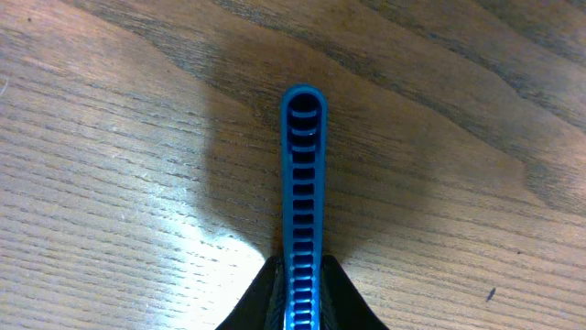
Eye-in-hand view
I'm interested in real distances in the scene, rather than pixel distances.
Operator: How much is the distance from the spot at pixel x=150, y=172 to the spot at pixel x=475, y=134?
Robot: About 9.2 cm.
Operator: Depth of the spot at pixel x=166, y=92 from the viewer?
Robot: About 7.6 cm.
Operator: Is the spot at pixel x=475, y=134 in excess of 6 cm from the lens?
Robot: Yes.
Operator: From the camera, how far is the spot at pixel x=499, y=33?
Robot: About 7.4 cm.
